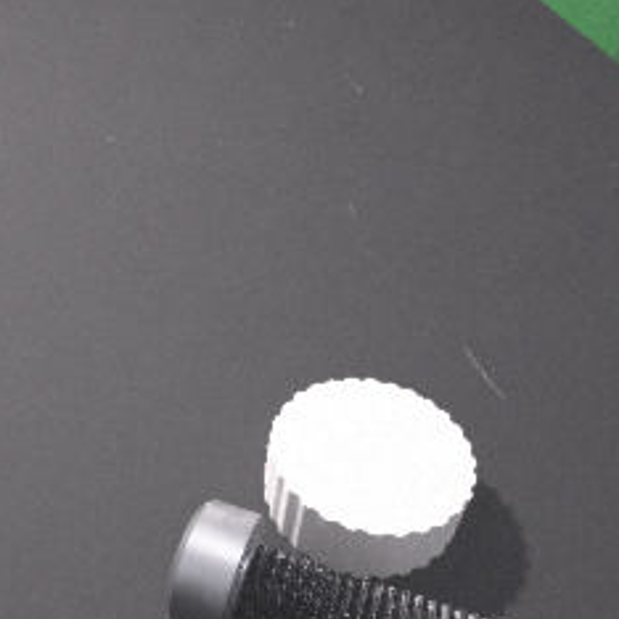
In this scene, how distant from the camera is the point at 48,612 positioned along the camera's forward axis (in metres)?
0.167

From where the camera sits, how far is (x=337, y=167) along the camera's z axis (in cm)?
38.6

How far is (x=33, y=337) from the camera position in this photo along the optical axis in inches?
9.76

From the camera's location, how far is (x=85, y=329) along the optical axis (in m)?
0.255

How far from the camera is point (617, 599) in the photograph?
0.195 metres

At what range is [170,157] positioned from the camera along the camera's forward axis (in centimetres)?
37.2

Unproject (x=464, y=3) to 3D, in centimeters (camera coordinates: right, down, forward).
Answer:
(13.6, -27.2, 68.3)

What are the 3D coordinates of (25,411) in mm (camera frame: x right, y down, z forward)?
(-92, 33, 219)

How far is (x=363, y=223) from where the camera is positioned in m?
0.343

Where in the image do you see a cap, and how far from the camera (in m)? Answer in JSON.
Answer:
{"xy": [366, 477], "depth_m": 0.191}

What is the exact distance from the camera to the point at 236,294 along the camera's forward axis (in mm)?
284

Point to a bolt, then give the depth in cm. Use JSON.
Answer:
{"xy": [329, 609], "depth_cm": 15.7}
